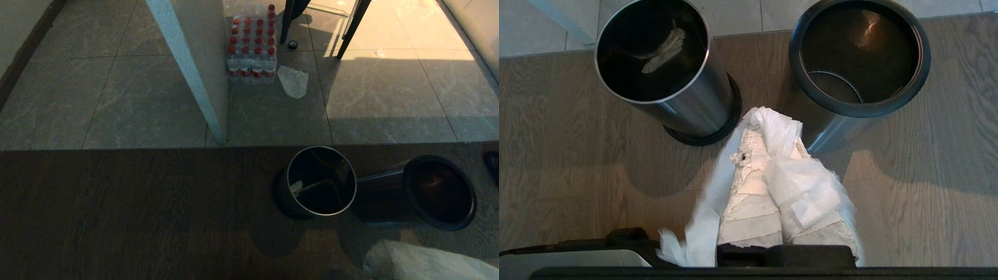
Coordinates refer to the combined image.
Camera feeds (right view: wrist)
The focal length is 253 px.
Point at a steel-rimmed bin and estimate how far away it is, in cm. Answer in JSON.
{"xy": [655, 102], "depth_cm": 39.0}
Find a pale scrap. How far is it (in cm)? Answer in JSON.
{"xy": [662, 51], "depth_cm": 53.8}
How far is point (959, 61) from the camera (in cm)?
67.0
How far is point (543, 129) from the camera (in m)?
0.72
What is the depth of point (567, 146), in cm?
70.5
